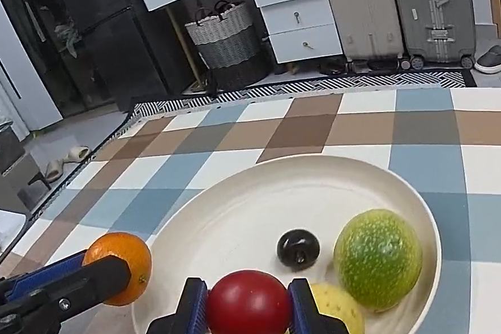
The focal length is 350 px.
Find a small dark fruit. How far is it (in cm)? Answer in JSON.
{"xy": [296, 247], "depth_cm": 23.0}
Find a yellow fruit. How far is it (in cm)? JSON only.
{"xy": [331, 300], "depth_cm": 15.9}
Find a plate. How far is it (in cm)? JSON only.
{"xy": [230, 226], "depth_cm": 29.7}
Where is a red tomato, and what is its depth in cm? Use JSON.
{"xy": [249, 308], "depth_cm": 11.3}
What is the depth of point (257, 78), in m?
2.099
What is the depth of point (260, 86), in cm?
201.8
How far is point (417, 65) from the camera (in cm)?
149.8
